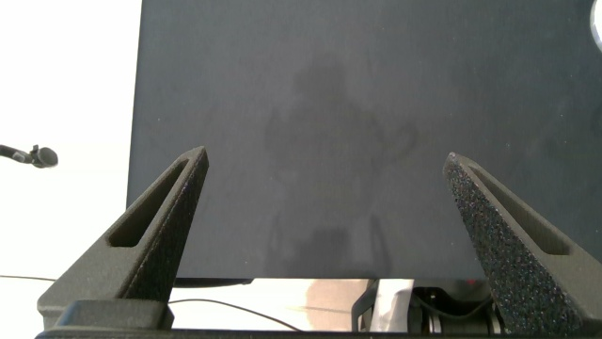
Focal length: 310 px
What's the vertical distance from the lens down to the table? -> About 344 mm.
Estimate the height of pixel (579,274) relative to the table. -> About 266 mm.
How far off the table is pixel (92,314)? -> About 287 mm.
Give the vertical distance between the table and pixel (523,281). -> About 257 mm.
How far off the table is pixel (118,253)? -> About 273 mm.
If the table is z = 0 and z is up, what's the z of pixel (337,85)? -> About 0 mm.
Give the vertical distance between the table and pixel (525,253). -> About 259 mm.
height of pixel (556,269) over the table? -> About 265 mm.
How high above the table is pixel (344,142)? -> About 0 mm.
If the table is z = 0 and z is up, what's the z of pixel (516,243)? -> About 256 mm.
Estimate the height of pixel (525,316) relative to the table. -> About 256 mm.
